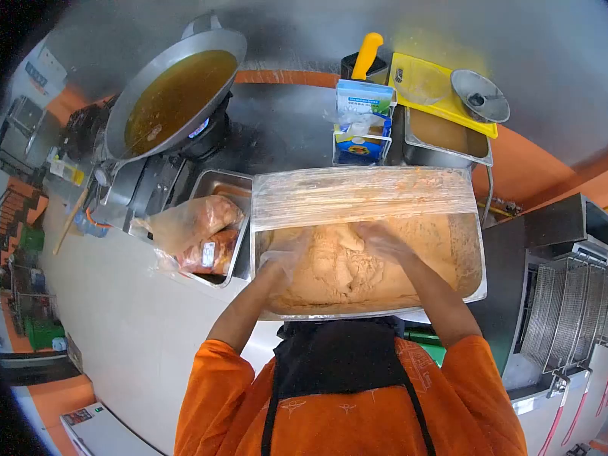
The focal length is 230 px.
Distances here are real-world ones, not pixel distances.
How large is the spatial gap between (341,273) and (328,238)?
0.099 meters

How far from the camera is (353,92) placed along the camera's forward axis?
16.89 inches

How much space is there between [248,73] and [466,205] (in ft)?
3.254

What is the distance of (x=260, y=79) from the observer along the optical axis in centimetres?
86.5

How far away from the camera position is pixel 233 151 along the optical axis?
0.733 metres

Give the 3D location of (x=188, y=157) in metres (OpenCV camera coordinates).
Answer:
(-0.409, -0.242, 0.715)

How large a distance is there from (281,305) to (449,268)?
0.448 m

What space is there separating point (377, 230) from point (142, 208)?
86.8cm

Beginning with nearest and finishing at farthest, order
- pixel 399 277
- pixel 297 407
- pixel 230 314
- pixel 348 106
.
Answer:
1. pixel 297 407
2. pixel 230 314
3. pixel 348 106
4. pixel 399 277

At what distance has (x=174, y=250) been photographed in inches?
22.38

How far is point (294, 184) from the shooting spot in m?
0.506

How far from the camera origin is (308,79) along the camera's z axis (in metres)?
0.794

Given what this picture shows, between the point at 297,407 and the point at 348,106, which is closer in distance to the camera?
the point at 297,407

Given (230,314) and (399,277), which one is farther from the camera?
(399,277)

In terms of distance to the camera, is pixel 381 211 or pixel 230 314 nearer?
pixel 230 314

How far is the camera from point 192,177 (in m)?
0.762

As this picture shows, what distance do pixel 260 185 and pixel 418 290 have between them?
1.319 feet

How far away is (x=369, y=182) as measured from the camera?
48.5cm

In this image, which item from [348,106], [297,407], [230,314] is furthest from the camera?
[348,106]

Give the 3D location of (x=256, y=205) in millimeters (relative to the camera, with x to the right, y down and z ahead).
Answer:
(-105, -49, 508)

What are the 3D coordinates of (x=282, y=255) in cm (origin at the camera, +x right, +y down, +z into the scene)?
(-4.3, 5.3, 45.4)

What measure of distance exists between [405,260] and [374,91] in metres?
0.357

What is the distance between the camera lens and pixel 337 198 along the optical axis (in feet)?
1.597
